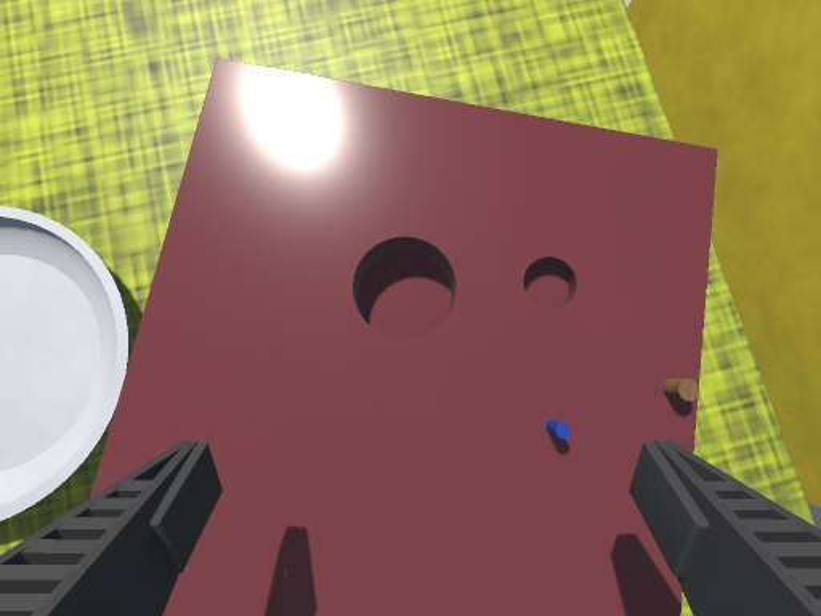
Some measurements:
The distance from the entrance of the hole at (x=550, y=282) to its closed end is 0.7 cm.
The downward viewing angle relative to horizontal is 81 deg.
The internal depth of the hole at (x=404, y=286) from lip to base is 1.5 cm.
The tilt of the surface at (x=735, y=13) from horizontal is 90 deg.
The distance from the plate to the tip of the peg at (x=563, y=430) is 0.8 cm.
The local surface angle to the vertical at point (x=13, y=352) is 90 deg.
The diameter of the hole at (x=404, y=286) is 3.3 cm.
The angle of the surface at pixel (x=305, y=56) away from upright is 90 deg.
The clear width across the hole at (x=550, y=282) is 1.7 cm.
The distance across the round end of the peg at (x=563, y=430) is 0.4 cm.
